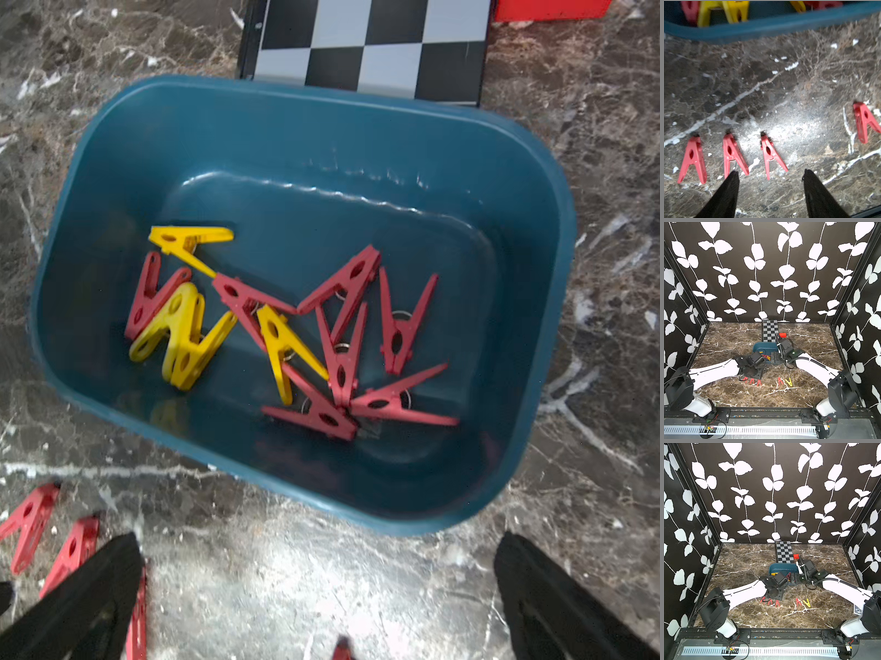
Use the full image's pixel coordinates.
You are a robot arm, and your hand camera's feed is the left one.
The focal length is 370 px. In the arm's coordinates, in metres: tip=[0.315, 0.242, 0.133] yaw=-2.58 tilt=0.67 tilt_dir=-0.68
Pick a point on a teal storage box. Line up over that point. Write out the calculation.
Teal storage box: pixel (306, 143)
Spot straight below the gripper: (351, 497)
Offset right in the image: about -0.026 m
Offset up in the image: about 0.165 m
Image right, in the arm's axes = (cos(yaw), sin(yaw)) = (cos(-2.58), sin(-2.58)) = (-0.846, -0.533)
Image up, in the arm's axes = (-sin(yaw), cos(yaw)) = (0.533, -0.846)
Move = offset right * image right + offset up * image up = -0.026 * (-0.846, -0.533) + 0.165 * (0.533, -0.846) = (0.110, -0.126) m
Target = tip + move = (0.315, 0.242) + (0.110, -0.126) = (0.425, 0.116) m
Distance to move = sqrt(0.110^2 + (-0.126)^2) = 0.167 m
Lined up already (within 0.02 m)? 0.167 >= 0.02, so no
